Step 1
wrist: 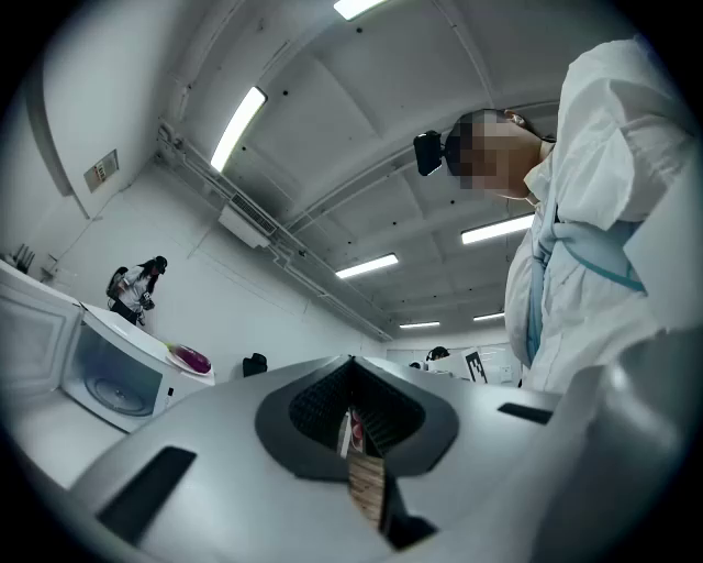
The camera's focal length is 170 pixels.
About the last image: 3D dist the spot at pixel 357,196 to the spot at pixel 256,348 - 3.2 m.
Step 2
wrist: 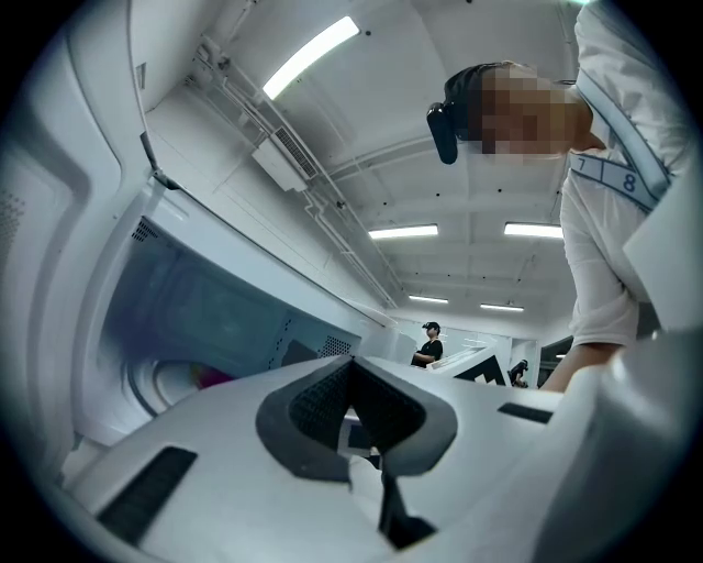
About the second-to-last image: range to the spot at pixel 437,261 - 3.5 m.
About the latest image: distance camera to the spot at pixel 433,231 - 2.3 m.
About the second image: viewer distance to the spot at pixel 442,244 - 3.6 m.
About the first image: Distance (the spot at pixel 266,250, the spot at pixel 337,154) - 2.4 m.
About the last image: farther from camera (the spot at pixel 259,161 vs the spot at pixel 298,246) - The spot at pixel 298,246.
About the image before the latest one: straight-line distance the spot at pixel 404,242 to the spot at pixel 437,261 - 1.0 m.
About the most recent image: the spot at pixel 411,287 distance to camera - 6.0 m.
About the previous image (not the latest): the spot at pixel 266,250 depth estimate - 3.2 m.
